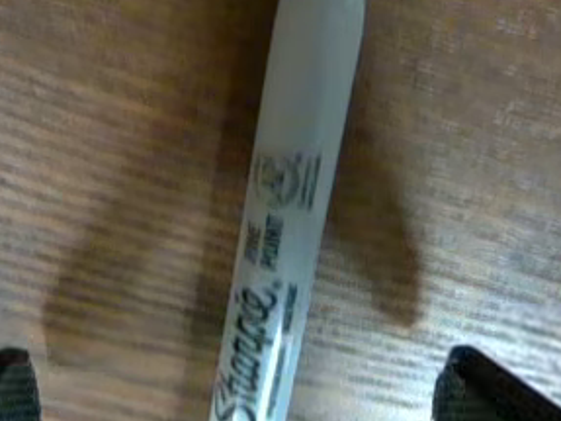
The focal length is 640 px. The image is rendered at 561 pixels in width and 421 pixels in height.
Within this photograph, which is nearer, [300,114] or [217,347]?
[300,114]

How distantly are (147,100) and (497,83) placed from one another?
0.159ft

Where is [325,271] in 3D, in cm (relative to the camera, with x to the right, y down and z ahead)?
(0.7, 0.9, 10.0)

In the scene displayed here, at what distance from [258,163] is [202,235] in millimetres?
19

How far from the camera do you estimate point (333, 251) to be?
9.8cm

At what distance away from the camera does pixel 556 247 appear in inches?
3.98

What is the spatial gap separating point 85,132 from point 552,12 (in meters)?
0.065

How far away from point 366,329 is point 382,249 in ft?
0.049

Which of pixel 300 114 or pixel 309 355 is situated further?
pixel 309 355

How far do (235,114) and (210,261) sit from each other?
24 millimetres

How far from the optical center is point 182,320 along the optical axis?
10.2cm

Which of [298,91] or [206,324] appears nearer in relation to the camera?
[298,91]

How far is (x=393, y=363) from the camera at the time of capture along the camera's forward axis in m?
0.109

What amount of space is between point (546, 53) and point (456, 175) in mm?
21

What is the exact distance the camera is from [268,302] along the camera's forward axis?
0.087 m

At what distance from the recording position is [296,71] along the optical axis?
7.6 centimetres

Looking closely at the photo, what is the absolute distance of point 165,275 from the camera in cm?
9.8

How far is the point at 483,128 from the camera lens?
0.299 feet

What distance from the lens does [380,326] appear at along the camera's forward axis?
0.346ft

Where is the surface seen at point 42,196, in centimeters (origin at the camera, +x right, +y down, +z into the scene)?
(-3.5, -0.2, 9.1)

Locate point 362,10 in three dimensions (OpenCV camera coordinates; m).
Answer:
(0.010, -0.024, 0.077)
